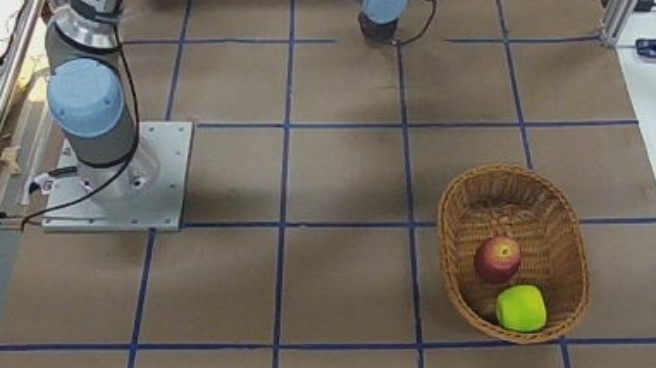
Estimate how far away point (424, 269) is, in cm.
113.6
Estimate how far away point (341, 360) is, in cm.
105.1
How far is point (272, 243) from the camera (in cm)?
116.2
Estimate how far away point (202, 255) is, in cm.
115.2
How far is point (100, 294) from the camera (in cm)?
111.5
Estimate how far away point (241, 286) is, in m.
1.12
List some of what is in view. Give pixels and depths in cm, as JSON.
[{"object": "small blue device", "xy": [644, 47], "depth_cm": 149.4}]
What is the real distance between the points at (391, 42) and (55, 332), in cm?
88.3
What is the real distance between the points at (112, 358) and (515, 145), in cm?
85.3
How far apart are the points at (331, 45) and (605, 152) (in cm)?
62.6
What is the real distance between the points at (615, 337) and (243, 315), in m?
0.63
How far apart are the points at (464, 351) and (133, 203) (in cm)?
66.1
